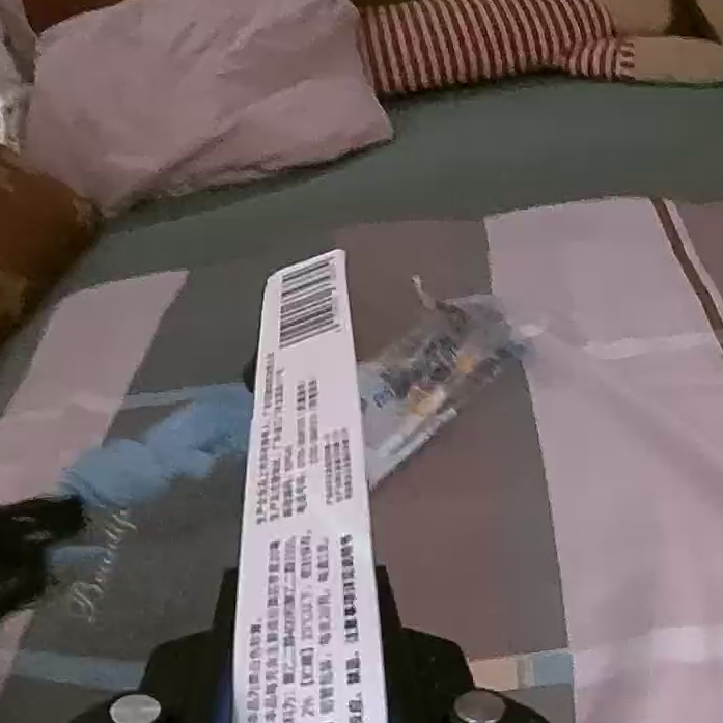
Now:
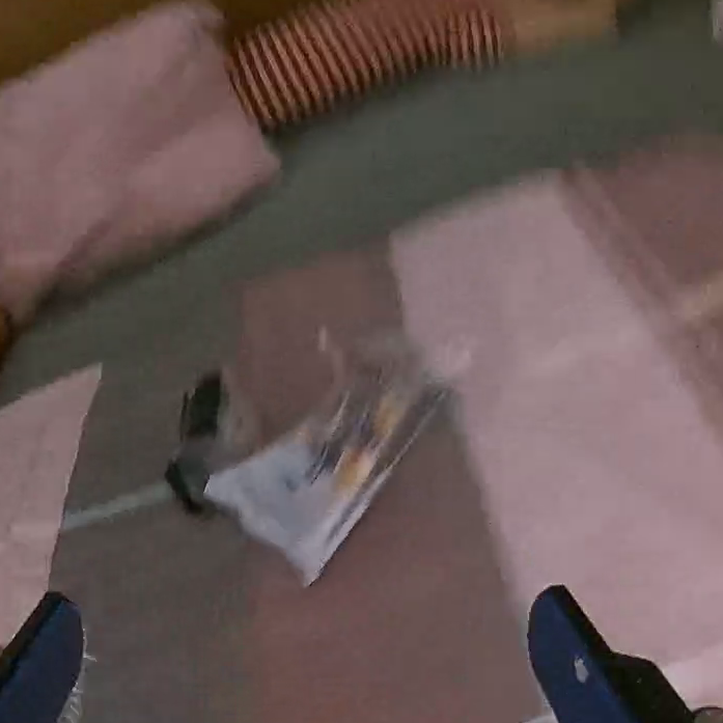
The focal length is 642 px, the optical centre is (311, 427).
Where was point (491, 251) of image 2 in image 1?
[578, 246]
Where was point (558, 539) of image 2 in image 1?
[599, 497]
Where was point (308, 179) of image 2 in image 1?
[417, 147]
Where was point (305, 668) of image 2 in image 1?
hidden
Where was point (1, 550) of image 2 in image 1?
[56, 416]
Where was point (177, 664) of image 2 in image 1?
[220, 543]
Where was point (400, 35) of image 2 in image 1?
[525, 38]
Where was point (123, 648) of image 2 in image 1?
[168, 522]
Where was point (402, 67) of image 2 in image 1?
[521, 68]
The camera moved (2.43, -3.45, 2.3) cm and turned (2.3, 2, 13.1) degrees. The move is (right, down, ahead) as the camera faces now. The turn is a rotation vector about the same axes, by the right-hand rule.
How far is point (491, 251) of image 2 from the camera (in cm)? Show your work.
Match in image 1: (578, 246)
Lens distortion: too large to triangulate
Estimated depth: about 42.4 cm
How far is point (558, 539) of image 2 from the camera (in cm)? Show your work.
Match in image 1: (599, 497)
Lens distortion: too large to triangulate
Estimated depth: about 26.0 cm
